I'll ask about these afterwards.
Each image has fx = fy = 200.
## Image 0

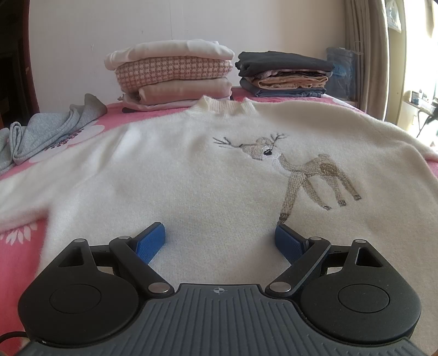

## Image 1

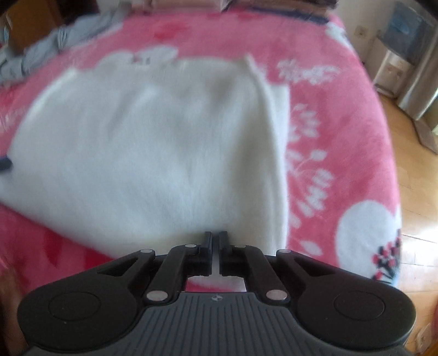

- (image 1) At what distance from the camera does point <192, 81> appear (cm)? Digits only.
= 23.6
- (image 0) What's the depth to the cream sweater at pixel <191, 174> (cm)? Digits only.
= 20.4
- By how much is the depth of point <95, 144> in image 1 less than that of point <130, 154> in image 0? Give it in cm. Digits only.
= 4.6
